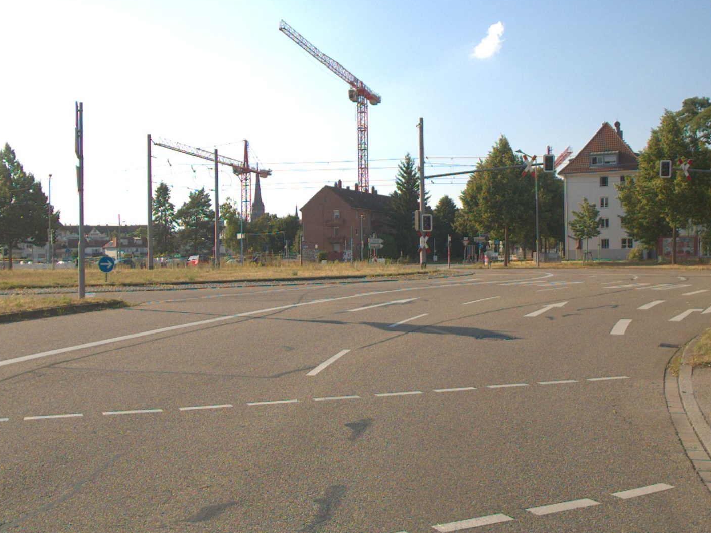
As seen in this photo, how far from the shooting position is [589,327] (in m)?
15.7

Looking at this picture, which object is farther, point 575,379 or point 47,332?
point 47,332

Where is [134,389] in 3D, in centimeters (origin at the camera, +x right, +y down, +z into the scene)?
(-246, 131, 908)

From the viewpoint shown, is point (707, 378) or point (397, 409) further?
point (707, 378)

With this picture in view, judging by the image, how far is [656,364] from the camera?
35.8ft

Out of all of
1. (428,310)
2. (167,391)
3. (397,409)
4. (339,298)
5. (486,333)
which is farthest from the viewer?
(339,298)

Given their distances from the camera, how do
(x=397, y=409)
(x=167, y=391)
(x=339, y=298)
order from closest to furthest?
(x=397, y=409) → (x=167, y=391) → (x=339, y=298)

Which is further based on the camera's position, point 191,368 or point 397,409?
point 191,368

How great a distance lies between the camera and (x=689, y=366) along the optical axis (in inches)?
417

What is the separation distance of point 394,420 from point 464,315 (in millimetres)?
11415

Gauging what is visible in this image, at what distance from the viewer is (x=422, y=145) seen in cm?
4841

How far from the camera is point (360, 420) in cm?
753

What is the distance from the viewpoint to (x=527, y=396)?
867cm

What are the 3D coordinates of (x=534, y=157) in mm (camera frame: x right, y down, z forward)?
(10536, -6099, 47892)

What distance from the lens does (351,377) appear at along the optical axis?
982 centimetres

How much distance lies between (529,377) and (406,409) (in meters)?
2.58

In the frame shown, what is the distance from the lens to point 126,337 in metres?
14.5

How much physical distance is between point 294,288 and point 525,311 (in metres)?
11.7

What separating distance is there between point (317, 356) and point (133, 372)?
106 inches

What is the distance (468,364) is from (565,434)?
3.95 metres

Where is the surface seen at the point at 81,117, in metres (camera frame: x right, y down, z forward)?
(-7.18, -3.72, 21.20)

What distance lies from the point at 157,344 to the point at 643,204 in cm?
5852

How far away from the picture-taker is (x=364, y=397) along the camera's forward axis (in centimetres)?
858
